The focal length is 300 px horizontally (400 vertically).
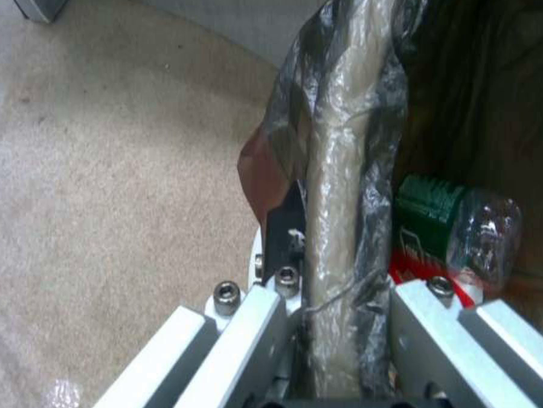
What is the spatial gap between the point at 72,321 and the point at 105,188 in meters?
0.156

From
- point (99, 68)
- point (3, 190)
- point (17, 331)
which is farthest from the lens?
point (99, 68)

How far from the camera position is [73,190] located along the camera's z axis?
1.538ft

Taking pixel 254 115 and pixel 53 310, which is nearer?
pixel 53 310

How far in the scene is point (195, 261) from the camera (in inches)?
16.92

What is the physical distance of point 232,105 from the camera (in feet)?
1.723

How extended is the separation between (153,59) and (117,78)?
7.0 centimetres

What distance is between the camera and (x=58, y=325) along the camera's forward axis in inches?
15.79

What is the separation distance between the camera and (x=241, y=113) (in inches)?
20.44

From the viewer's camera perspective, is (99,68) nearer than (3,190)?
No

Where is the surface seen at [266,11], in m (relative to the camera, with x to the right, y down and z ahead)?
(-0.009, -0.230, 0.471)

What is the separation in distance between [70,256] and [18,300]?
0.253 ft

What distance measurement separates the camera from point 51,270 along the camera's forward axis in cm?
42.6

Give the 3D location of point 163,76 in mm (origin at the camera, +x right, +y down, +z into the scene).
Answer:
(-200, -178, 548)

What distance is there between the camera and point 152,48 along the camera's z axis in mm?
571

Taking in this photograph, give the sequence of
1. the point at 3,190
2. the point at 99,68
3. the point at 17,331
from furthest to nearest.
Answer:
the point at 99,68, the point at 3,190, the point at 17,331

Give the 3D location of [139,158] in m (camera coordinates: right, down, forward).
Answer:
(-0.218, -0.056, 0.487)

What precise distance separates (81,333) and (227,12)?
0.442 meters

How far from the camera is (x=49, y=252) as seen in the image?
1.427ft

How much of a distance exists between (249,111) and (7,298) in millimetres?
417

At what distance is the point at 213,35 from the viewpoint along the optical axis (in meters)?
0.583

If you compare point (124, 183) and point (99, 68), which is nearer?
point (124, 183)

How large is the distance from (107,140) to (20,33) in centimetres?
29.8
